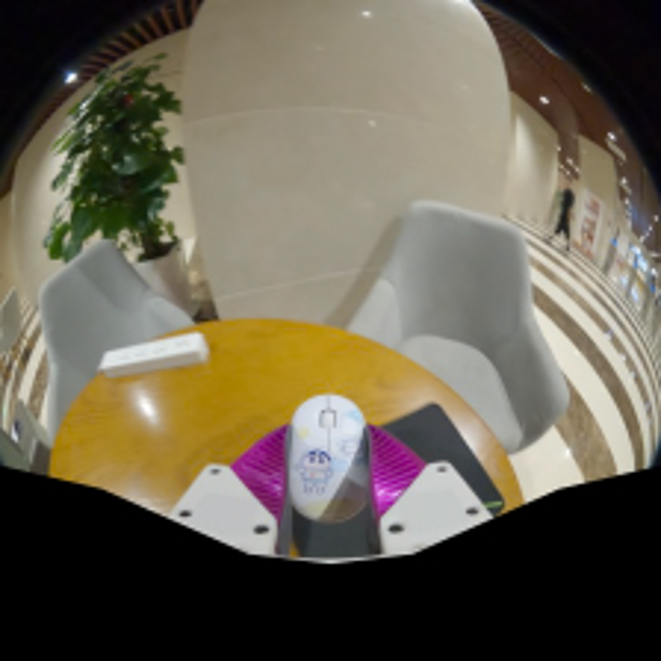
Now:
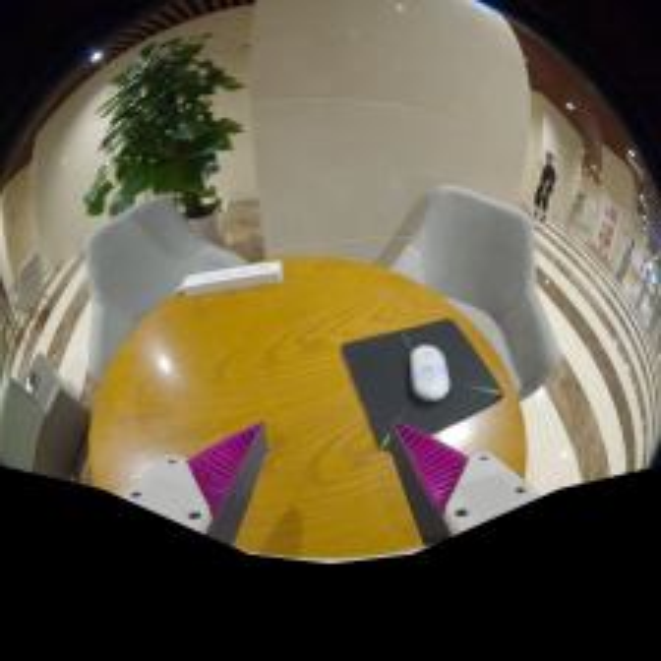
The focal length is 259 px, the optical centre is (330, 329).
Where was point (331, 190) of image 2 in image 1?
[283, 221]
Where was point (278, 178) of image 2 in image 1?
[218, 213]
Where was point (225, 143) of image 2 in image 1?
[172, 174]
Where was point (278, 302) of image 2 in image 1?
[197, 393]
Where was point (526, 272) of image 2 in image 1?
[522, 296]
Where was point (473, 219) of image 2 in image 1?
[456, 240]
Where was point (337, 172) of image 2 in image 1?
[288, 199]
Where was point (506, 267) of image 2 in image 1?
[497, 292]
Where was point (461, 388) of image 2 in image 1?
hidden
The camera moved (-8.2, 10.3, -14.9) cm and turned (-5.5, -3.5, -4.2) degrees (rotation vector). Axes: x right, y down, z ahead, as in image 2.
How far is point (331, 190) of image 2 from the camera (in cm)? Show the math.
In image 1: (283, 221)
Lens distortion: too large to triangulate
Depth by eye: about 88.3 cm
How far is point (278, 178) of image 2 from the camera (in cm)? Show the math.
In image 1: (218, 213)
Lens distortion: too large to triangulate
Depth by eye: about 79.9 cm
